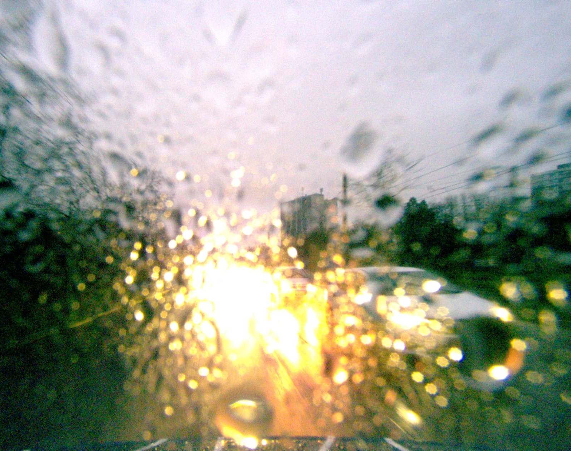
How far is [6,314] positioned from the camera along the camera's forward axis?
912 centimetres

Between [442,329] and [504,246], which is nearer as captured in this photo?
[442,329]

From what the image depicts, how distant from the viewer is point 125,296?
18.2 meters

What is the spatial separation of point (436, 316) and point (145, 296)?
16.9 m

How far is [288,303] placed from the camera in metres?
15.4

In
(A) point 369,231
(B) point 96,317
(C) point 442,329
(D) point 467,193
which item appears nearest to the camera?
(C) point 442,329

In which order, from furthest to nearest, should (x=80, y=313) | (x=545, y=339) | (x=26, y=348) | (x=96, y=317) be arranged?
(x=80, y=313) → (x=96, y=317) → (x=545, y=339) → (x=26, y=348)

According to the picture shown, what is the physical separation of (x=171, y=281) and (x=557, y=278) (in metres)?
39.4

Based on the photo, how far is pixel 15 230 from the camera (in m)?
17.4

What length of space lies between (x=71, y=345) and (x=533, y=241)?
181 feet

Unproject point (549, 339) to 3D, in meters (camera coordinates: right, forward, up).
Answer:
(5.55, 8.01, -2.53)

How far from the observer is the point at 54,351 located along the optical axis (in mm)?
6040

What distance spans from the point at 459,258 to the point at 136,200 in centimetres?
5031

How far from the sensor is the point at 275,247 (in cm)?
5922

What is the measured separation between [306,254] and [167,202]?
187 feet

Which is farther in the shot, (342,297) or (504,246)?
(504,246)

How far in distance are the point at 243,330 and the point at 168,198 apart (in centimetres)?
2195

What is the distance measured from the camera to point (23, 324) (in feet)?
27.1

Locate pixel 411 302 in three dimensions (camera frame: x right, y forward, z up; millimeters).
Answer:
(2299, 6594, -1487)

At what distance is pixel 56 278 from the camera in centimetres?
1626

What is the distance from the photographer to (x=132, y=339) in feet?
23.7

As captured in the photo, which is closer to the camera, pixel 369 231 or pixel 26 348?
pixel 26 348

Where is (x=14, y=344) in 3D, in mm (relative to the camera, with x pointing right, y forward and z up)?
(-6133, 6092, -2637)
